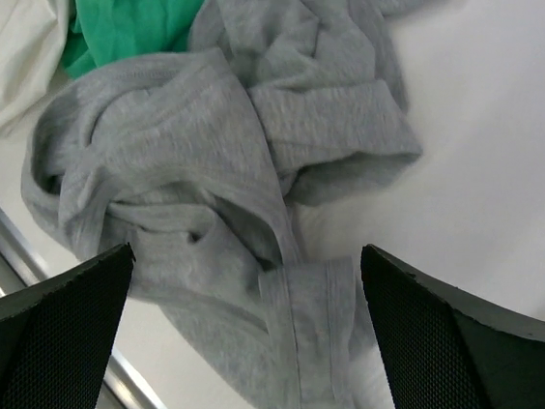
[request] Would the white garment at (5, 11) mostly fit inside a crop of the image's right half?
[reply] no
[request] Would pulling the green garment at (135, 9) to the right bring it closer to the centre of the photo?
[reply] yes
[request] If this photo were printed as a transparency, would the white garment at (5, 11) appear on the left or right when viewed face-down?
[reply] right
